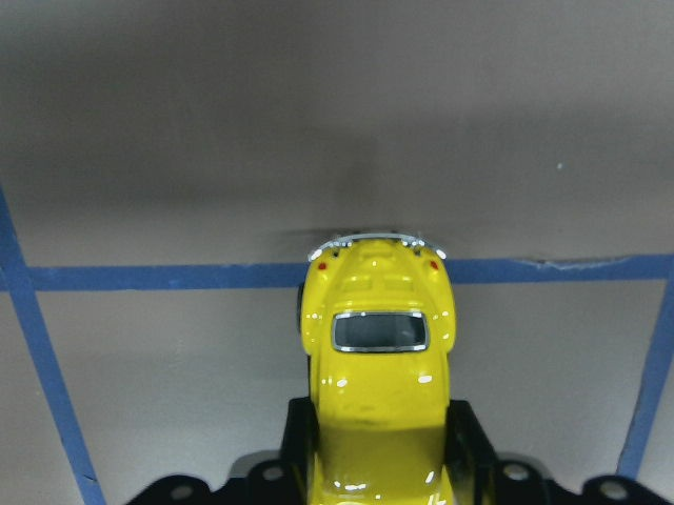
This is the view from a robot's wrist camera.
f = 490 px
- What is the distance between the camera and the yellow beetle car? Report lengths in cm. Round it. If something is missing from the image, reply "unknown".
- 13 centimetres
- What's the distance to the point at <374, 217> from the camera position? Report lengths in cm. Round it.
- 17 centimetres
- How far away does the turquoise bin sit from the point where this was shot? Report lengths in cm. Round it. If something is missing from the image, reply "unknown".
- unknown
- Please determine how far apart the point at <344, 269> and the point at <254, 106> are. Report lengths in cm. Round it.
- 6 centimetres
